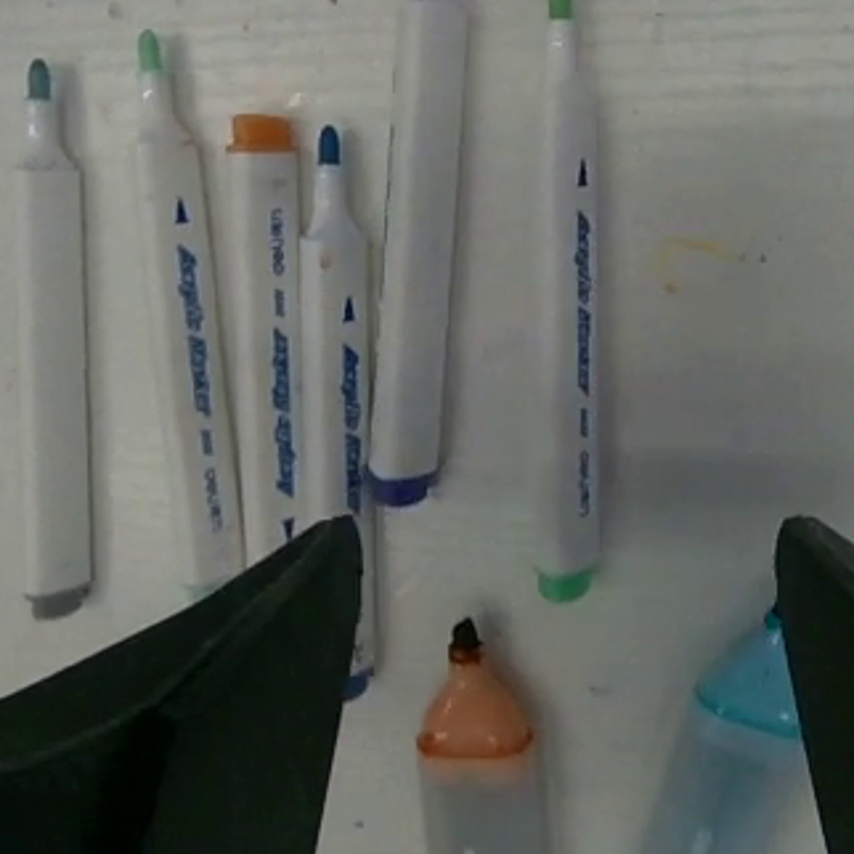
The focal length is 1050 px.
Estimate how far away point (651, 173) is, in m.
0.189
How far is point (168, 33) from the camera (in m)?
0.197
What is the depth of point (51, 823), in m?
0.061
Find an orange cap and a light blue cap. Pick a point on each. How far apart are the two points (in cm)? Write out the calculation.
Orange cap: pixel (476, 722), depth: about 20.0 cm
Light blue cap: pixel (746, 690), depth: about 19.1 cm
Gap in the image plane: about 5.1 cm
Depth gap = 20.0 - 19.1 = 0.9 cm
Distance = sqrt(gap in the image plane^2 + depth gap^2) = sqrt(5.1^2 + 0.9^2) = 5.2 cm
